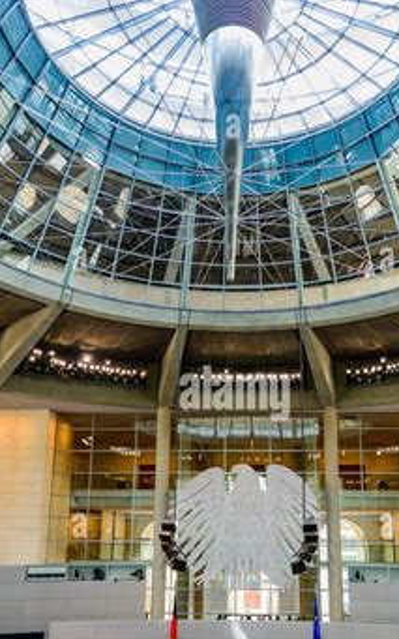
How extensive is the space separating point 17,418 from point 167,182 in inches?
520

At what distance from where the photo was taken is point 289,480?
13.0 m

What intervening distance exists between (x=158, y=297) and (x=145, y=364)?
4704 mm

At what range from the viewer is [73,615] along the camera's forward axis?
83.2 ft

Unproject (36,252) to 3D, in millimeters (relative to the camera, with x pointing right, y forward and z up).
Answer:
(-5752, 23895, 2189)

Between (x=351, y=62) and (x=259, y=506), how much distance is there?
16.2 meters

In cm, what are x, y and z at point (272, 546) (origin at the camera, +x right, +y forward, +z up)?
(149, 1237, -464)

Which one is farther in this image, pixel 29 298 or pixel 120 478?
pixel 120 478

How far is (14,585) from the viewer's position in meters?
25.6

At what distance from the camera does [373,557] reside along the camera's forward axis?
28630 millimetres

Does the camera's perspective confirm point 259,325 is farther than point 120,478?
No

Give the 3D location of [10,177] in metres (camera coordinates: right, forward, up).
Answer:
(-6.27, 22.99, 4.51)

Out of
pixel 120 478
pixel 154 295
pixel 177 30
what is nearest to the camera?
pixel 177 30

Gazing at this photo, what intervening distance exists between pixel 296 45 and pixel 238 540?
17316mm

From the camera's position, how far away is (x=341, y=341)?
2773 cm

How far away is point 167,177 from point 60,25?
5949 mm

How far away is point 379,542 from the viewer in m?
28.9

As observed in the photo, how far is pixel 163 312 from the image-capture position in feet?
83.7

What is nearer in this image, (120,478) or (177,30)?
(177,30)

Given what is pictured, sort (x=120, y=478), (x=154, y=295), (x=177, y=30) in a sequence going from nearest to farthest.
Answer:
(x=177, y=30), (x=154, y=295), (x=120, y=478)

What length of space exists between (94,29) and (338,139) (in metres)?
8.96

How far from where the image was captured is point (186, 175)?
25563 mm

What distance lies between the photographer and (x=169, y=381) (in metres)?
28.3
